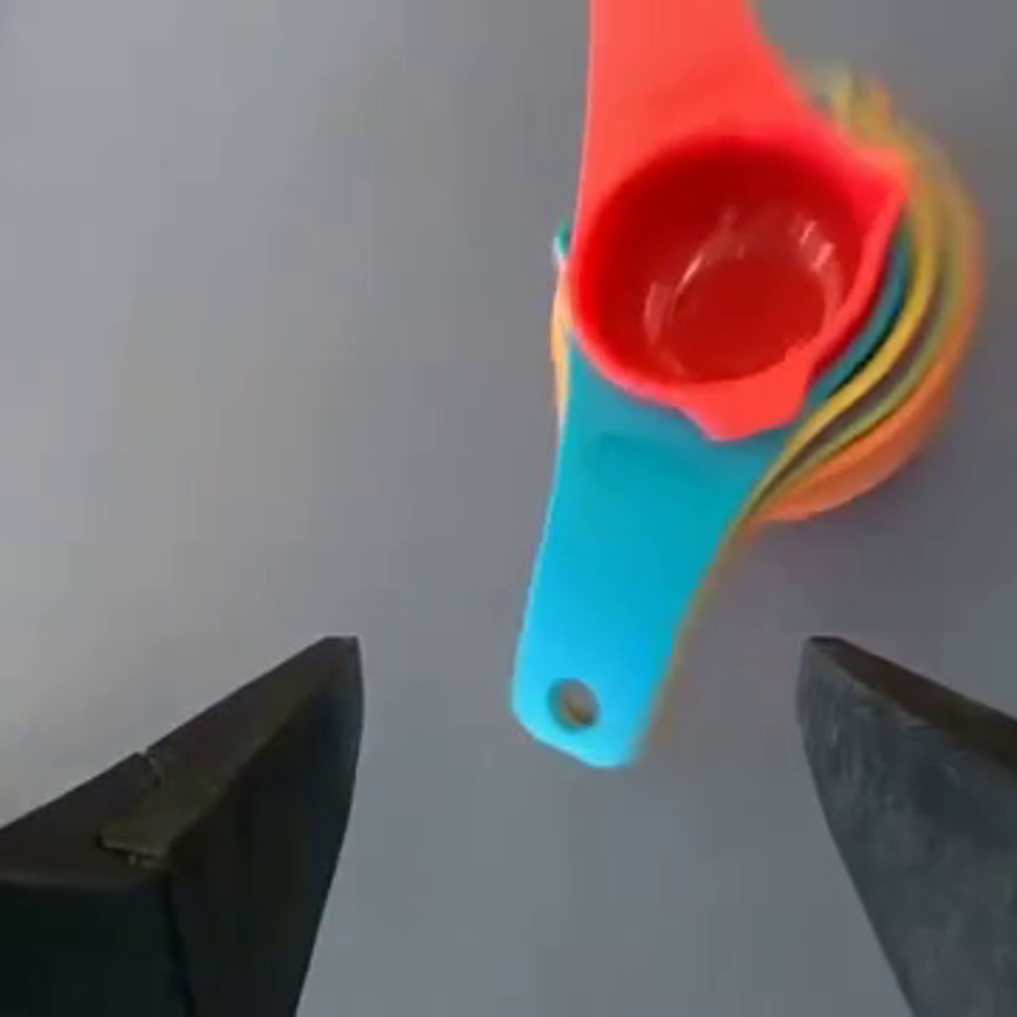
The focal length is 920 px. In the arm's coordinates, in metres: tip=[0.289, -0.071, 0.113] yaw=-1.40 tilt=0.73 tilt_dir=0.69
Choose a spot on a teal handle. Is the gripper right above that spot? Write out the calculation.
Teal handle: pixel (605, 611)
Going straight down, the gripper lands at: (754, 719)
Error right in the picture ≈ -0.016 m
Error up in the picture ≈ 0.018 m
Picture right, in the arm's axes = (cos(yaw), sin(yaw)) = (cos(-1.40), sin(-1.40)) = (0.170, -0.985)
Picture up, in the arm's axes = (-sin(yaw), cos(yaw)) = (0.985, 0.170)
Move = error right × picture right + error up × picture up = -0.016 × (0.170, -0.985) + 0.018 × (0.985, 0.170) = (0.015, 0.019) m
New position = tip + move = (0.289, -0.071) + (0.015, 0.019) = (0.304, -0.052) m
Length of the move = √(0.015² + 0.019²) = 0.024 m
Lined up (within 0.02 m)? 0.024 ≥ 0.02, so no
